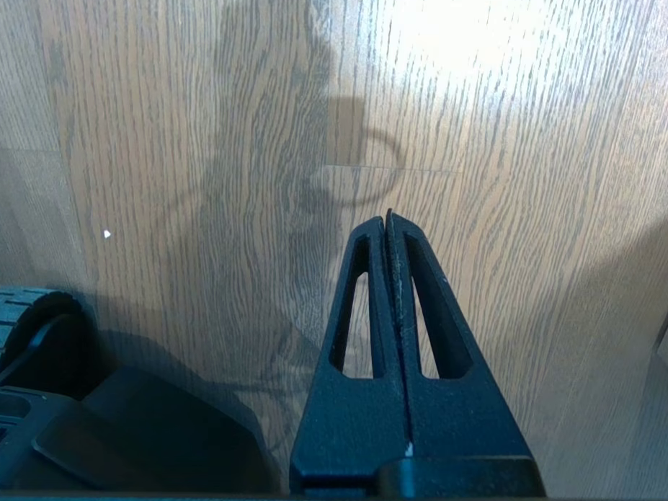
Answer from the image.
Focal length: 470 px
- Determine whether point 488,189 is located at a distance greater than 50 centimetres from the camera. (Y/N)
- N.
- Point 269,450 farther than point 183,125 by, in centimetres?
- Approx. 16.9 centimetres.
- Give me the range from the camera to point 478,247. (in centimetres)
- Approx. 45.4 centimetres.
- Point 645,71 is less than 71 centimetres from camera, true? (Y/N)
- Y.
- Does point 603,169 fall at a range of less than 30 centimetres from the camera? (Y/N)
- N.
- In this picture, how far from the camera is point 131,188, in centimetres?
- Approx. 45.4 centimetres.
